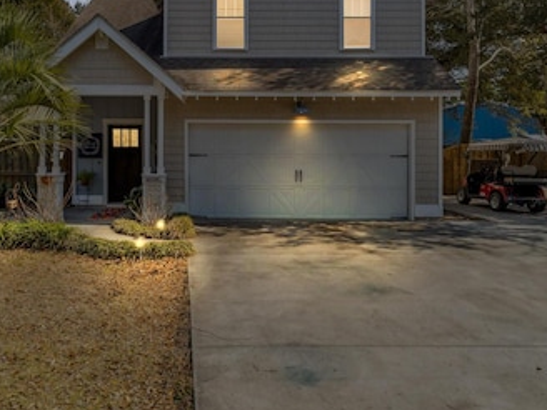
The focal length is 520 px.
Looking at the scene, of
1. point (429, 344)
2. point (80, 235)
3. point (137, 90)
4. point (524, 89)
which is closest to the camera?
point (429, 344)

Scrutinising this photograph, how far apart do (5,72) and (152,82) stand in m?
3.61

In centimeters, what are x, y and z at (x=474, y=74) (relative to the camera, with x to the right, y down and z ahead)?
(832, -554, 2221)

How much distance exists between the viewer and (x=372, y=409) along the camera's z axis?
3940 mm

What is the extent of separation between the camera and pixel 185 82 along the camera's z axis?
11.8 m

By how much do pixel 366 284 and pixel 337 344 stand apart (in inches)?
91.0

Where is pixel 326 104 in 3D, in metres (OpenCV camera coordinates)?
(1.25, -2.51, 12.79)

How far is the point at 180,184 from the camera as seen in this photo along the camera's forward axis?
1281 cm

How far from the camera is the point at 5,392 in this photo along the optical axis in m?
3.85

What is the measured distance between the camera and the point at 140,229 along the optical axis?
9.63 meters

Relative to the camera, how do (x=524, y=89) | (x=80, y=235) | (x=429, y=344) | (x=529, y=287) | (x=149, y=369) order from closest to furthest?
(x=149, y=369), (x=429, y=344), (x=529, y=287), (x=80, y=235), (x=524, y=89)

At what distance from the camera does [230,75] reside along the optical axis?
12320mm

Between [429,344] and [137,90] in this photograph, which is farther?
[137,90]

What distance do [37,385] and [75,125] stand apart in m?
5.59

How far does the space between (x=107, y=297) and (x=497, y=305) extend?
184 inches

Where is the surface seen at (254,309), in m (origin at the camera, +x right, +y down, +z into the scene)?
(-0.24, 1.17, 6.13)

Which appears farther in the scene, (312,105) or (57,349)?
(312,105)

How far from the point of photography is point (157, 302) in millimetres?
6294

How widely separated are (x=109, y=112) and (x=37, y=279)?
24.7 ft

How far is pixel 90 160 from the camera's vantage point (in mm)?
13671

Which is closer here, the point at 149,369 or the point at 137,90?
the point at 149,369

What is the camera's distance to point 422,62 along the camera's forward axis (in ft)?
43.1

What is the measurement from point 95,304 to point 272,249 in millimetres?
4018
